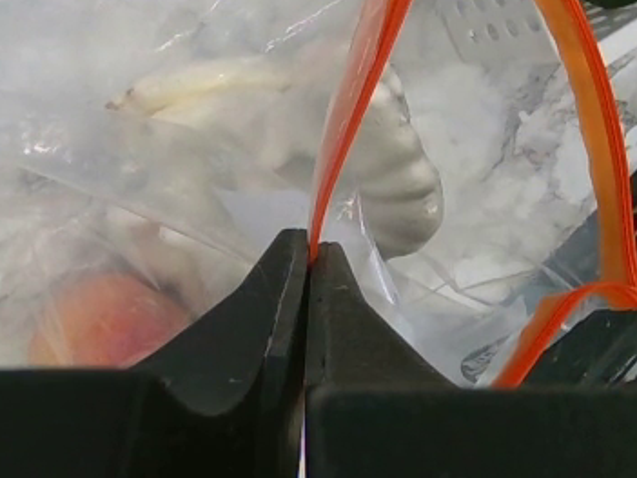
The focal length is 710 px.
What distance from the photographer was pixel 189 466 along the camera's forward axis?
0.153 ft

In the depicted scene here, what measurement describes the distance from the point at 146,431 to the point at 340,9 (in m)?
0.315

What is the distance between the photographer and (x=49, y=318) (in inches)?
11.85

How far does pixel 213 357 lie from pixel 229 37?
25.4 cm

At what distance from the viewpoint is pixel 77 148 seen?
0.295 metres

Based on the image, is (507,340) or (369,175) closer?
(369,175)

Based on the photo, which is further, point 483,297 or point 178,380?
point 483,297

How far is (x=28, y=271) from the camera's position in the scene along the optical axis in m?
0.297

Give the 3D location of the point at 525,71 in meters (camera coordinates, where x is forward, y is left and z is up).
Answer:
(0.375, -0.112, 0.090)

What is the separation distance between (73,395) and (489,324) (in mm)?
365

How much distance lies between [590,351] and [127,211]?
0.273m

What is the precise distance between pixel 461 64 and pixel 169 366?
311 millimetres

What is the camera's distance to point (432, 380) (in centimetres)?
7.9

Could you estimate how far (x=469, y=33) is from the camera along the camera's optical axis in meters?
0.341

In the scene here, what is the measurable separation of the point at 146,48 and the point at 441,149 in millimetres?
154

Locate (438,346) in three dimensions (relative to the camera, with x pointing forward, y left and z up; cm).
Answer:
(37.0, -6.2, -5.4)

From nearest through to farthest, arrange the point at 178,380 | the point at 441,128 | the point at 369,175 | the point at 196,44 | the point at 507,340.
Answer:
the point at 178,380 → the point at 369,175 → the point at 196,44 → the point at 441,128 → the point at 507,340

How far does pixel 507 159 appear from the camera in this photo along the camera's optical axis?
376 millimetres

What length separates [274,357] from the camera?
86 millimetres

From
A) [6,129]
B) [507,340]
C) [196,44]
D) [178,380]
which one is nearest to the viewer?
[178,380]

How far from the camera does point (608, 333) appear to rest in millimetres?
417

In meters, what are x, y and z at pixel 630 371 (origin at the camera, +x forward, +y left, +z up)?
(0.424, -0.185, -0.078)

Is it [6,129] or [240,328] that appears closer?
[240,328]
